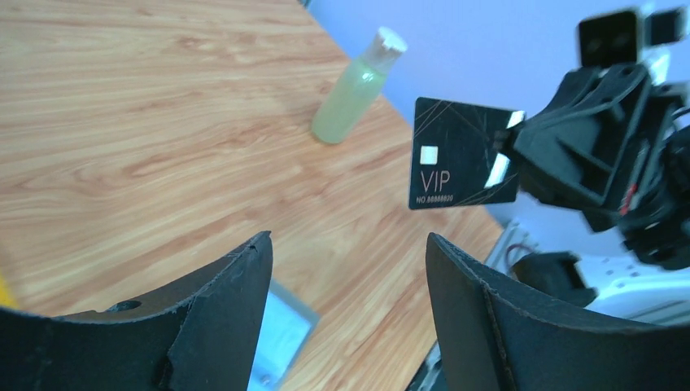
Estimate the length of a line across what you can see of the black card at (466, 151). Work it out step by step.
Physical size ≈ 5.3 cm
Edges: (462, 205), (470, 105)
Size in the image = √((470 − 462)² + (205 − 105)²) = 100 px
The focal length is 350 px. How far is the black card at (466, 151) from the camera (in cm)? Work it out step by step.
Distance = focal length × physical size / size in the image = 350 × 5.3 / 100 = 18.6 cm
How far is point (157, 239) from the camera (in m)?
0.336
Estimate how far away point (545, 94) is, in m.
0.648
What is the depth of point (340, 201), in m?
0.505
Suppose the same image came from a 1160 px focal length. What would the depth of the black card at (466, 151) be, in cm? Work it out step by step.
Distance = focal length × physical size / size in the image = 1160 × 5.3 / 100 = 61.5 cm
